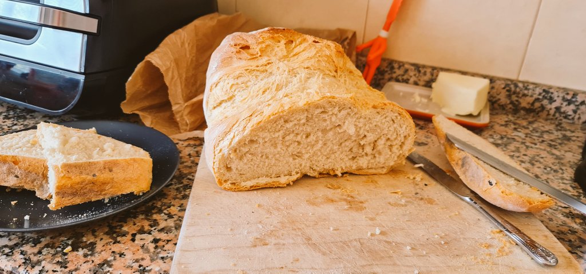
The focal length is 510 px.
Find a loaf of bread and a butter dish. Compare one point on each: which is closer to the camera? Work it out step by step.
Loaf of bread: at (295, 114), depth ~ 35.9 cm
Butter dish: at (428, 107), depth ~ 52.0 cm
Depths: 35.9 < 52.0
Closer to the camera: loaf of bread
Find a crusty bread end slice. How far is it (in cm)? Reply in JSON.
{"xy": [487, 173], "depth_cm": 35.8}
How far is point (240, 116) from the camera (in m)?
0.362
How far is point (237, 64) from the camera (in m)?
0.399
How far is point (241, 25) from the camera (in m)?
0.533
